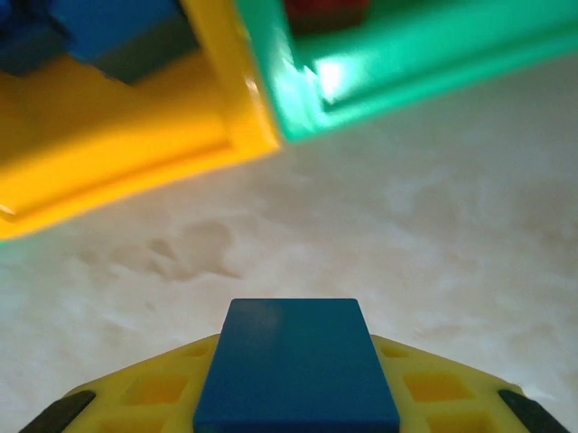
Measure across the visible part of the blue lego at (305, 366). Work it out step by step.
Real span ~ 3.0 cm
Edge pixels: (210, 366), (380, 366)
Span in the image = 380 - 210 = 170 px
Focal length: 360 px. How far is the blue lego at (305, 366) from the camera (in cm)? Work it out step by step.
Distance = focal length * real span / span in the image = 360 * 3.0 / 170 = 6.4 cm
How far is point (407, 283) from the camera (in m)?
0.15
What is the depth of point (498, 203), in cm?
14.8
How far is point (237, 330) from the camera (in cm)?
7.3
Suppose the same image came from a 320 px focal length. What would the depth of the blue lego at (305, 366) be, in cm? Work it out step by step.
Distance = focal length * real span / span in the image = 320 * 3.0 / 170 = 5.6 cm
